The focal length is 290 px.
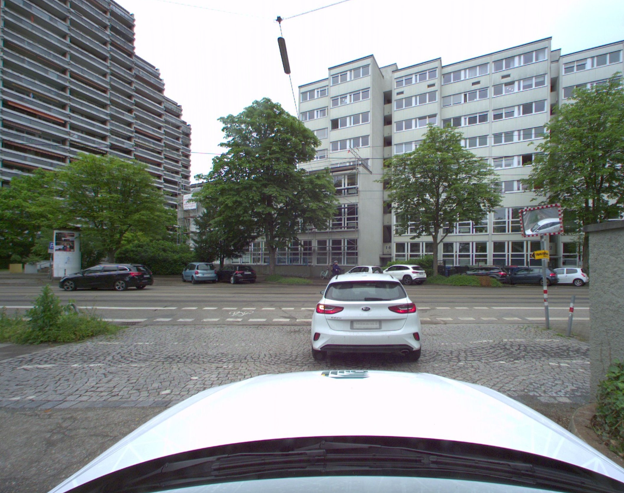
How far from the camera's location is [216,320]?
8787 mm

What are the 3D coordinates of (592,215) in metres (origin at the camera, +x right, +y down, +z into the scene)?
(22.18, -2.44, 20.58)

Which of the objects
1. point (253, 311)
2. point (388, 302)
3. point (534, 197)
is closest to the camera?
point (388, 302)

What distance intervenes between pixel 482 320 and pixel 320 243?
2620 cm

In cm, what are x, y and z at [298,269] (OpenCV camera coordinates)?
(-127, 252, 3169)

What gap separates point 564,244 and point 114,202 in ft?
148

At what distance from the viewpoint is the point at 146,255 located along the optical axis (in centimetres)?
2914

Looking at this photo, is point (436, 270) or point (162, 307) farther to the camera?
point (436, 270)

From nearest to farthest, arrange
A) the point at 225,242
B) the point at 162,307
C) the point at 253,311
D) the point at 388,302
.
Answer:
the point at 388,302 < the point at 253,311 < the point at 162,307 < the point at 225,242

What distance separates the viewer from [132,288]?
1651cm

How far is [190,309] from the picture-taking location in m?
10.4

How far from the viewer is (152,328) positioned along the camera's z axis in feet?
25.8

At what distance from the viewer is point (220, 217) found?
942 inches

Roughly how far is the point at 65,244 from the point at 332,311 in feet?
90.9

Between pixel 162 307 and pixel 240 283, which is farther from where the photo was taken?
pixel 240 283

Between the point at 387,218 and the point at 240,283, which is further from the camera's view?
the point at 387,218

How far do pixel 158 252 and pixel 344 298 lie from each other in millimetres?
29204

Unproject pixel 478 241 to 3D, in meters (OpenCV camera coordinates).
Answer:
(19.46, -0.62, 31.54)

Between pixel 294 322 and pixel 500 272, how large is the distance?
1927 centimetres

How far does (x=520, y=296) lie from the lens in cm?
1302

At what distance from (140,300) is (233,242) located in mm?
14008

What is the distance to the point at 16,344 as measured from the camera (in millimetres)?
6161

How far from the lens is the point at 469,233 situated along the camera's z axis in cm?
3210
